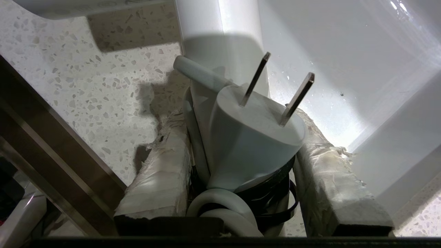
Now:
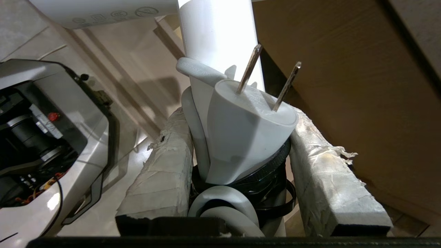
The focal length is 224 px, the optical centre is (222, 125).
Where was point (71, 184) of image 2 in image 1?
[11, 229]
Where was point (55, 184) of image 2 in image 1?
out of view
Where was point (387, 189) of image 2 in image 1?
out of view
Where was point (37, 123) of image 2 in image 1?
out of view
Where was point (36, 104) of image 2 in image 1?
out of view
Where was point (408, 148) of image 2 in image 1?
out of view
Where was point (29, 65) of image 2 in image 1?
out of view
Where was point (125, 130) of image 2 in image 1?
hidden
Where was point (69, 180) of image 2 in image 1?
[10, 226]
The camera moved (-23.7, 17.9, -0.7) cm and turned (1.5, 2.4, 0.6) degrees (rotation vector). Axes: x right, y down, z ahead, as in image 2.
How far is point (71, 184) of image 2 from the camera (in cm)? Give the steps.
In image 1: (11, 229)
Lens distortion: small
With the camera's turn undone = (11, 229) rotated by (-1.5, -2.4, -0.6) degrees = (-9, 243)
Parallax in x = -9 − 71 = -80 px
Pixels from centre = -9 − 222 = -231 px
Depth = (focal length × move right − pixels from centre × move ahead) / parallax = (224 × (-23.7) − (-231) × (-0.7)) / (-80) = (-5308.8 − 161.7) / (-80) = -5470.5 / (-80) = 68.4 cm
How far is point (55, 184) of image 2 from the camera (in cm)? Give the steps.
In image 1: out of view, so can't triangulate
Depth by eye ≈ 68.5 cm
